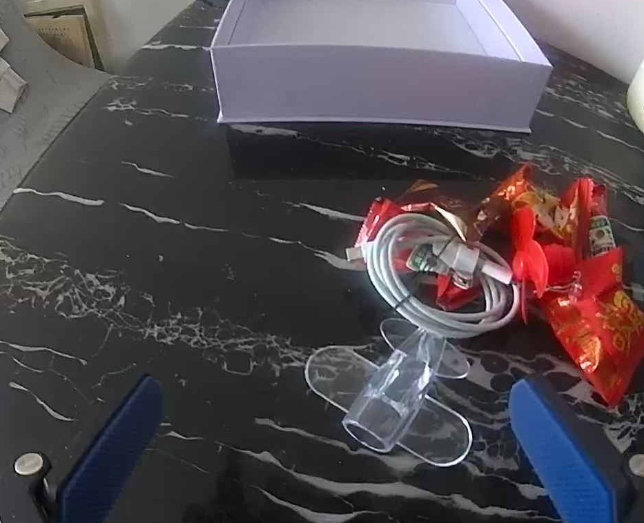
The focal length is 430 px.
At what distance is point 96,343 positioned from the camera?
187mm

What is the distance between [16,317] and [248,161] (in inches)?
6.64

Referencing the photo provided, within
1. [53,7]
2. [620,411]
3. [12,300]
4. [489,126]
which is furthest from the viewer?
[53,7]

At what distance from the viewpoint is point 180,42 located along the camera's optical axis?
34.0 cm

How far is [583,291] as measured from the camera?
16.9 cm

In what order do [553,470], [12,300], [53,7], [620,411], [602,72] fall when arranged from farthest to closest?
[53,7]
[602,72]
[12,300]
[620,411]
[553,470]

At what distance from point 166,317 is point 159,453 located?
6.6 cm

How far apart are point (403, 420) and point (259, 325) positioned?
8.0 centimetres

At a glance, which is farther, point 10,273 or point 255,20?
point 255,20

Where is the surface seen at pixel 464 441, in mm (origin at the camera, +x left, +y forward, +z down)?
(-61, 164, 79)

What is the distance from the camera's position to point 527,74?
23.3 centimetres

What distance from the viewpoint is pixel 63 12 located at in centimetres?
72.7

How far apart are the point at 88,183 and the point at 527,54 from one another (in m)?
0.319

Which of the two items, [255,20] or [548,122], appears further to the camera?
[255,20]

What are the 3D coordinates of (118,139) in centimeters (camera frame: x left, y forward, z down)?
(14.4, 26.6, -8.4)

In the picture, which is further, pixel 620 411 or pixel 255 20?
pixel 255 20

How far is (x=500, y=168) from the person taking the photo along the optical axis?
0.832 feet

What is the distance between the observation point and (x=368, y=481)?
0.514 feet

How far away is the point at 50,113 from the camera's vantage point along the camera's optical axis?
27.32 inches

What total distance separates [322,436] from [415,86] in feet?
0.685

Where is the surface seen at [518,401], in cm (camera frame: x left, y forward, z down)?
(-5.5, 10.5, 4.0)

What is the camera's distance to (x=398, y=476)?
0.158m

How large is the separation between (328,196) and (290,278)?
0.056 m
